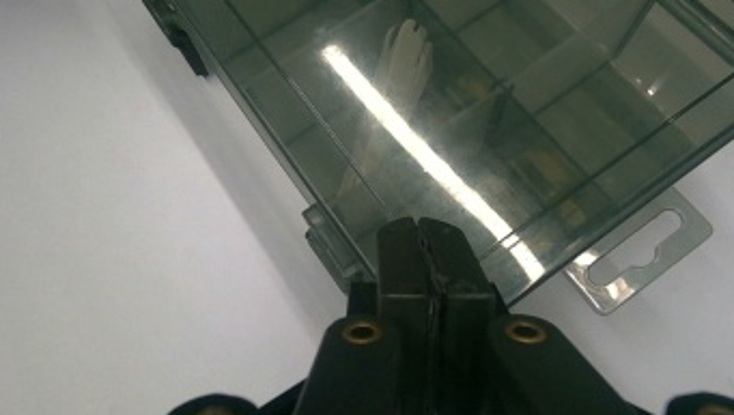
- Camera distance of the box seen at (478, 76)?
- 145 mm
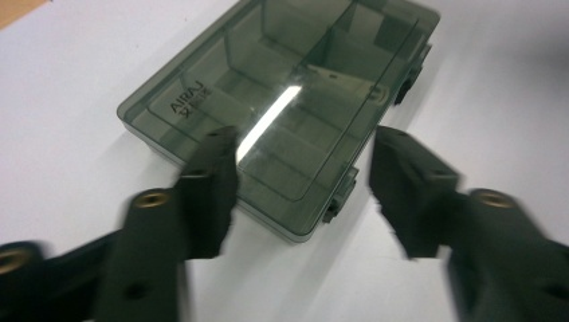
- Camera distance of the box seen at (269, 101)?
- 190 mm
